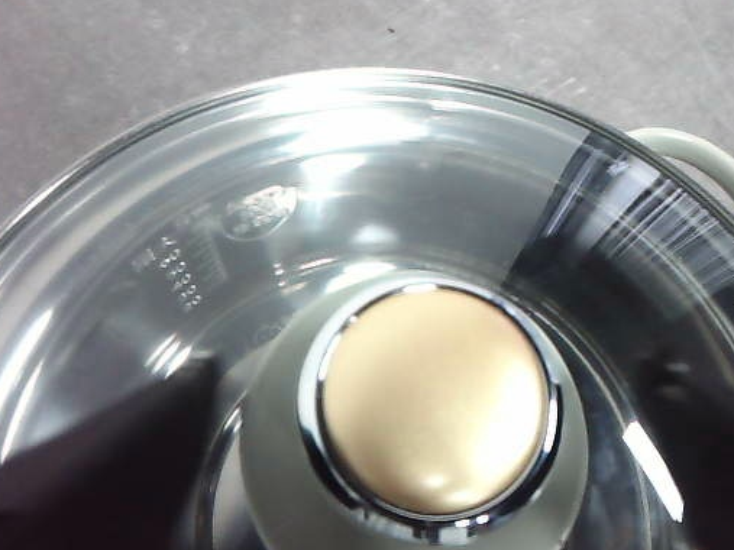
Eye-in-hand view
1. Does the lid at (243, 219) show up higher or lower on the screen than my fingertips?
The lid at (243, 219) is higher in the photo.
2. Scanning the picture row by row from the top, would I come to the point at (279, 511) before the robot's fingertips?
No.
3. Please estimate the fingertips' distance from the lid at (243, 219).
10.1 centimeters in a straight line.
